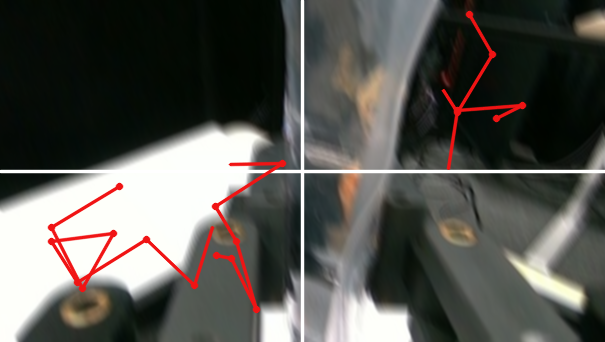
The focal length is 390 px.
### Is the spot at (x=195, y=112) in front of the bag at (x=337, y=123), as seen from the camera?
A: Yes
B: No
B

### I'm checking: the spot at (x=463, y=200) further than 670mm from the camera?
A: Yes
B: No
A

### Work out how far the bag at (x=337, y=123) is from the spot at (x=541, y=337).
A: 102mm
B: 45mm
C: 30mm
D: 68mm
B

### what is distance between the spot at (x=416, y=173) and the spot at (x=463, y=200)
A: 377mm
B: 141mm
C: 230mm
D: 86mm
C

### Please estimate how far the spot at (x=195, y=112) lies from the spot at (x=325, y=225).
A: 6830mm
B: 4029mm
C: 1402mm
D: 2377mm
C

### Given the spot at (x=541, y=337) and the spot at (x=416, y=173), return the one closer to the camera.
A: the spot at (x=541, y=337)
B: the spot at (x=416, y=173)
A

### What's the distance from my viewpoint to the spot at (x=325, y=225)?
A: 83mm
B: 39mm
A

